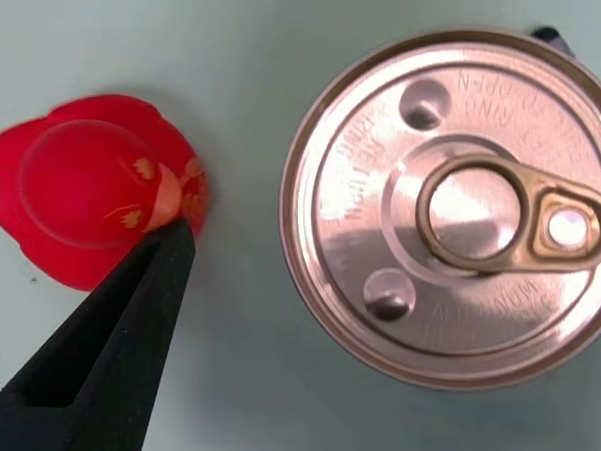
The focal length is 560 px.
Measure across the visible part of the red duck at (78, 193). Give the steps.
Actual span ≈ 4.7 cm
Edges: (6, 231), (185, 138)
Span in the image = √((185 − 6)² + (231 − 138)²) = 202 px
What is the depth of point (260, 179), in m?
0.144
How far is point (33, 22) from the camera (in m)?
0.152
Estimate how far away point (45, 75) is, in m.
0.151
